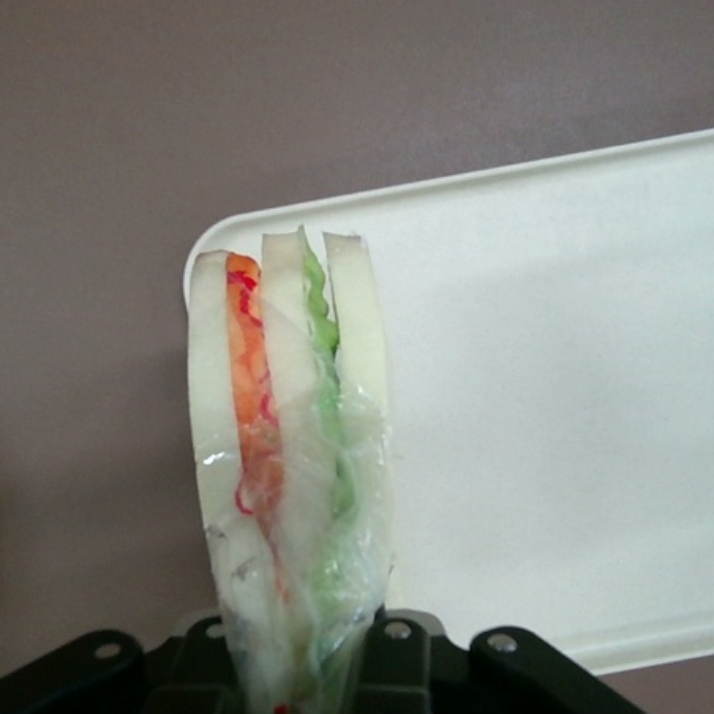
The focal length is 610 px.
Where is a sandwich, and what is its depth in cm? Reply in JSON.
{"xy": [288, 457], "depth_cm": 12.4}
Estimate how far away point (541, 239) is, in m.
0.30
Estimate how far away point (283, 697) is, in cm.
10.7
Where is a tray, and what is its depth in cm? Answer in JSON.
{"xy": [613, 395], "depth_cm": 31.4}
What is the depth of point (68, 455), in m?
0.32
